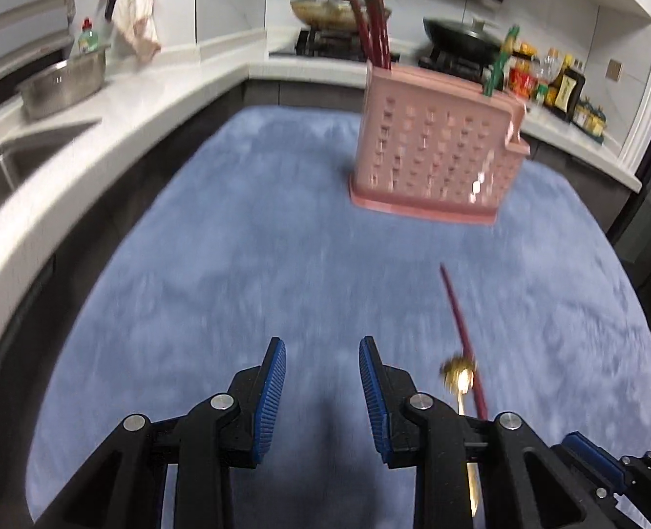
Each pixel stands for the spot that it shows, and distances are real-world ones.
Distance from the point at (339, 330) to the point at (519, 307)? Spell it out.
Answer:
eighteen centimetres
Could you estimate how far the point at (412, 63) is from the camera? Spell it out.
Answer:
seventy-three centimetres
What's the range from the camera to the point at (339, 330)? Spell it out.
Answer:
twenty-two centimetres
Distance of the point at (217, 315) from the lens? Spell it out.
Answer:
twenty-two centimetres
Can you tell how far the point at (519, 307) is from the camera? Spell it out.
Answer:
twenty-five centimetres
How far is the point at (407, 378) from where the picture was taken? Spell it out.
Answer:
nine centimetres
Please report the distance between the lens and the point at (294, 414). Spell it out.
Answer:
eighteen centimetres
